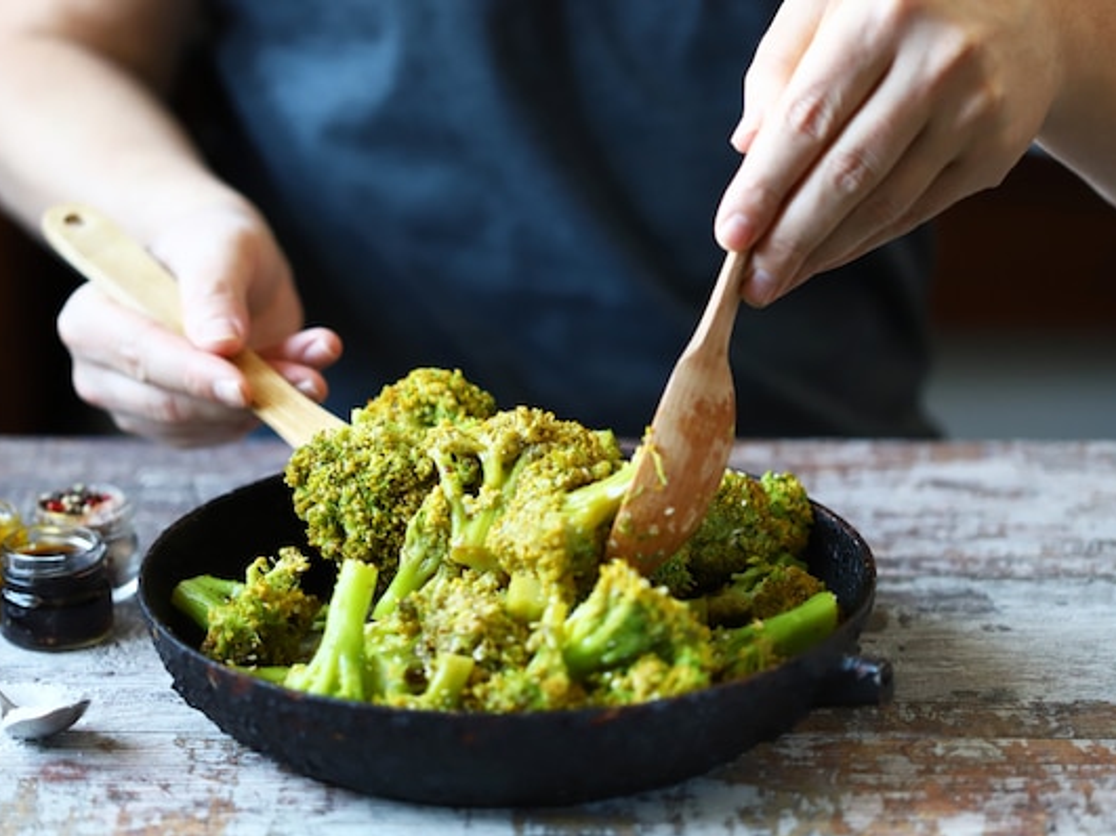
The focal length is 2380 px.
> Give me the direct distance from the broccoli floret at column 379, row 467 to the black cast iron pan at column 492, row 740. [mm] Format: JSON
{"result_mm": 158}
> distance from camera to the black cast iron pan at column 492, row 740, in mm? Format: JSON
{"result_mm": 751}
> Actual length of the black cast iron pan at column 492, row 740, please. [mm] Format: JSON
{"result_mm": 233}
> What's the biggest dimension of the cooked broccoli at column 509, row 570, in mm? Format: JSON
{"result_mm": 226}
